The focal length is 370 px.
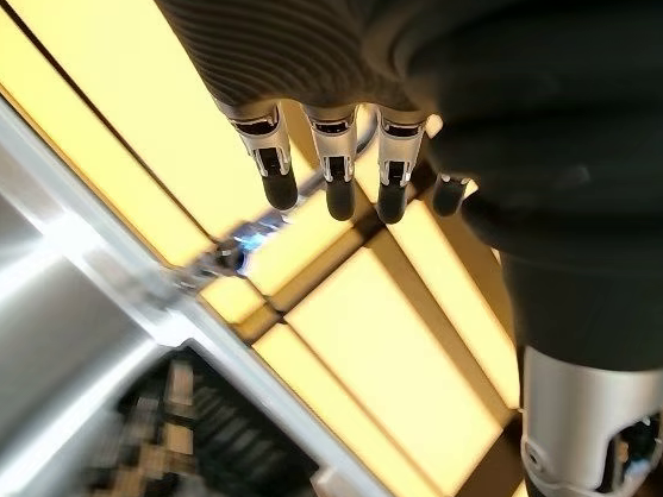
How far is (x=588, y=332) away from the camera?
5.8cm

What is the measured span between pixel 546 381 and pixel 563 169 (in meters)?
0.041

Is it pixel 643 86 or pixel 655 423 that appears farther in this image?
pixel 655 423

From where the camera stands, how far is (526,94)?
4.8 cm

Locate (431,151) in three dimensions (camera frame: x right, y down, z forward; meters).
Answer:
(0.018, -0.017, 0.066)

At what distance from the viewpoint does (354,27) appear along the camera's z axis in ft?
0.210

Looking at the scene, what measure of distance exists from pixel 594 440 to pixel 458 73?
0.229 feet

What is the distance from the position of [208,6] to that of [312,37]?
19 mm

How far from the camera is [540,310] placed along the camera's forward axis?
6.2 cm

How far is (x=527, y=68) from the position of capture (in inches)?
1.83

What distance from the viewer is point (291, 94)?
0.294 ft

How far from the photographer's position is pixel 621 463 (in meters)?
0.066

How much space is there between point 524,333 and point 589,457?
2.9 cm

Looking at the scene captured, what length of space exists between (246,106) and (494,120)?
0.212ft

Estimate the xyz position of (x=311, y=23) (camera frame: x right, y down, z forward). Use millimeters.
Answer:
(-3, -38, 69)

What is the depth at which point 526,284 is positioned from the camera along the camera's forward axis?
62 millimetres

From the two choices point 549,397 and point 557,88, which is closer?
point 557,88

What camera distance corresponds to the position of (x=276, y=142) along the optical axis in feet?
0.486

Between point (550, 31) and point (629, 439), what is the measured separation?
7.1 centimetres

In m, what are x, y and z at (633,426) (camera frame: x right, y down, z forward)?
(0.056, 0.033, 0.063)
